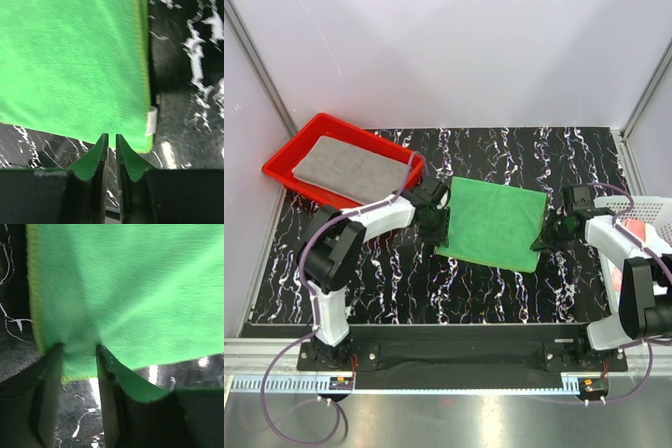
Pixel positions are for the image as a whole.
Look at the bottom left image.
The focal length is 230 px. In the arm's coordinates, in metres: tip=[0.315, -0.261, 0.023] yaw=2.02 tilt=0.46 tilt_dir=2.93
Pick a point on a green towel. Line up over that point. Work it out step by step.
Green towel: pixel (144, 268)
Spot straight below the gripper: (77, 348)
Error right in the image ~ 0.038 m
Error up in the image ~ 0.054 m
Image right, in the arm's axes = (cos(yaw), sin(yaw)) = (cos(2.02), sin(2.02)) = (-0.434, 0.901)
Image up, in the arm's axes = (-sin(yaw), cos(yaw)) = (-0.901, -0.434)
Move = error right * image right + error up * image up = 0.038 * (-0.434, 0.901) + 0.054 * (-0.901, -0.434) = (-0.065, 0.011) m
Goal = tip + move = (0.315, -0.261) + (-0.065, 0.011) = (0.250, -0.250) m
Distance to move = sqrt((-0.065)**2 + 0.011**2) = 0.066 m
Lined up already (within 0.02 m)? 0.066 >= 0.02, so no
